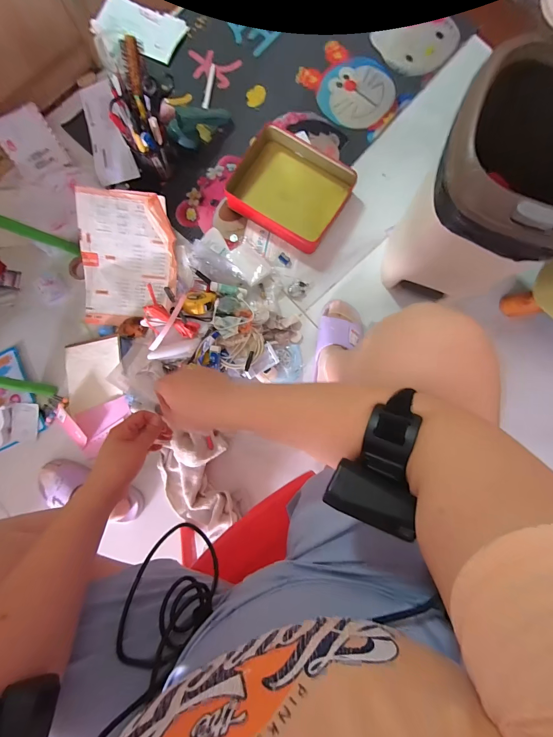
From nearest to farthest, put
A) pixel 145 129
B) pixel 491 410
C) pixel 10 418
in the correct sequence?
pixel 491 410 → pixel 145 129 → pixel 10 418

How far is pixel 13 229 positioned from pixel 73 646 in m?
0.71

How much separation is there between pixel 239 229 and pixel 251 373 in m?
0.35

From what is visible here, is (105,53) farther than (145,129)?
Yes

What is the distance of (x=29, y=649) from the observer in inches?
10.13

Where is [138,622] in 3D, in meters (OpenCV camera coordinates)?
(-0.143, 0.263, 0.330)

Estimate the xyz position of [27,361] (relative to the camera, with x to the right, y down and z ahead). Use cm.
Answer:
(-58.3, -1.6, 74.4)

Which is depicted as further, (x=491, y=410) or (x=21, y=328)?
(x=21, y=328)

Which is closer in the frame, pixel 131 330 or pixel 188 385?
pixel 188 385

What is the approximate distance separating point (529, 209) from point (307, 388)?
1.174 ft

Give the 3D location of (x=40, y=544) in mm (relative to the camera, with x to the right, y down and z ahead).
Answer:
(-220, 164, 297)

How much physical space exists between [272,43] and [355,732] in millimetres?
1156

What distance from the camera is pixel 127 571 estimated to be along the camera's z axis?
0.36 metres

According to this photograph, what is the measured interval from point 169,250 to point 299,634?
2.437 ft

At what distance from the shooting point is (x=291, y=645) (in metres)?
0.19

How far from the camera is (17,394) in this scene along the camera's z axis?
2.424ft

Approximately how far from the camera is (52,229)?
2.321ft

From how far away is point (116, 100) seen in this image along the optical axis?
61.3 cm

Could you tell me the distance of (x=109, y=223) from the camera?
702 millimetres

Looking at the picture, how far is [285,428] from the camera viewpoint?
0.939 feet

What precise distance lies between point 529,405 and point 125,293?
1.01 m

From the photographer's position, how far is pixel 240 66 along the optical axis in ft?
2.60

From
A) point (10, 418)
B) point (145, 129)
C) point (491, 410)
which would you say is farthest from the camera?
point (10, 418)
